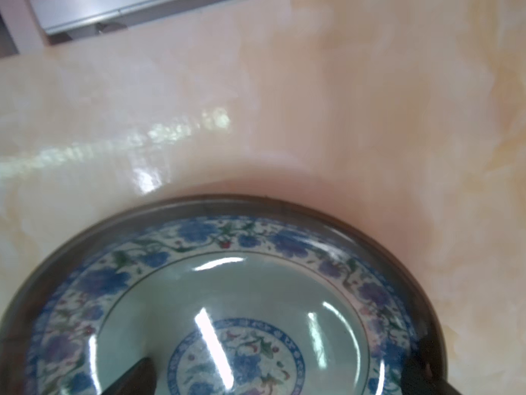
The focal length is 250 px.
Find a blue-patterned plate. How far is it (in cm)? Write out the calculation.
Pixel: (268, 309)
Endpoints: (3, 326), (436, 326)
Size in pixels = 436 - 3 = 433 px
True size ~ 14.3 cm
Distance = focal length * true size / size in pixels = 250 * 14.3 / 433 = 8.3 cm
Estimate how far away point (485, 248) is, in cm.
9.6
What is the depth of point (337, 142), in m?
0.080
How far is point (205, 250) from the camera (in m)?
0.081
